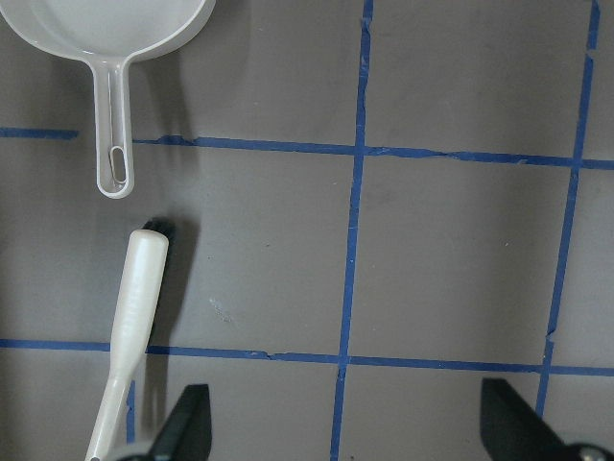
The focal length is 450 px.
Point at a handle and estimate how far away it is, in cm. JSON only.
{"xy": [111, 95], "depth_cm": 40.7}
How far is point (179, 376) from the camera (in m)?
0.520
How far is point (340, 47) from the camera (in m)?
0.465
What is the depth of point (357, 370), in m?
0.520
